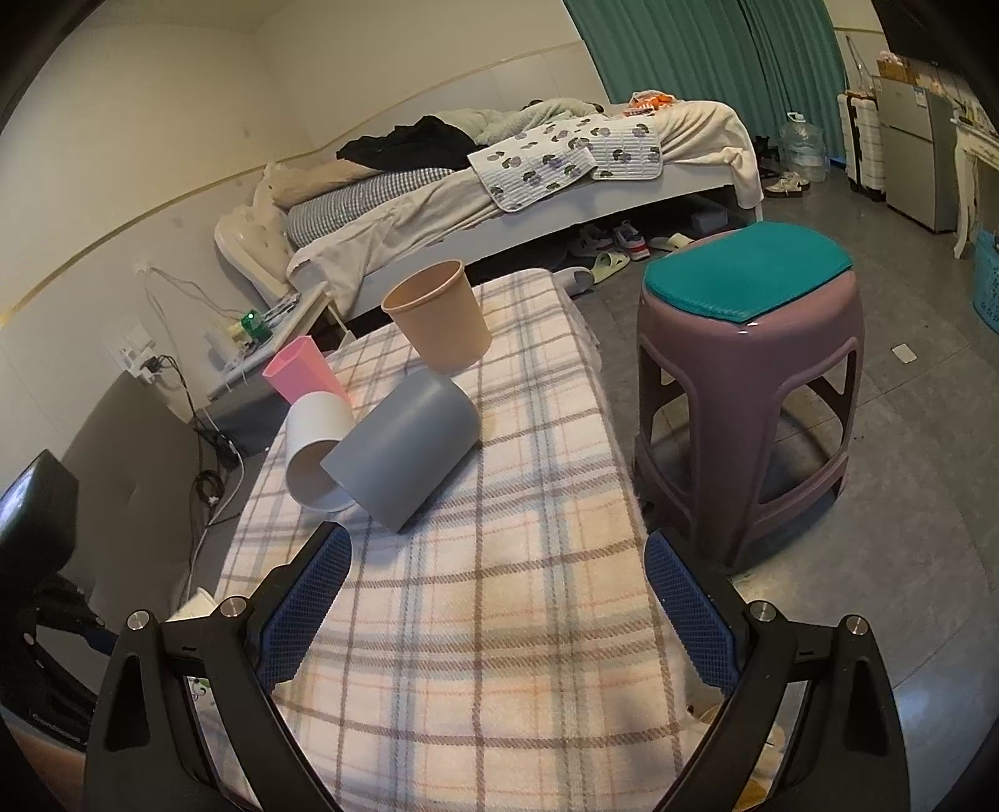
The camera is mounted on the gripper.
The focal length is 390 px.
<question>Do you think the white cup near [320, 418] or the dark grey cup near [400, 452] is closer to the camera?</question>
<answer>the dark grey cup</answer>
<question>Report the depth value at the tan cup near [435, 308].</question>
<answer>0.326 m</answer>
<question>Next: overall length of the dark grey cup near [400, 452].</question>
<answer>0.099 m</answer>
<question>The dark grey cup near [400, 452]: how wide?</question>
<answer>0.066 m</answer>
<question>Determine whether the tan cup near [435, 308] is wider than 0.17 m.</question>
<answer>no</answer>
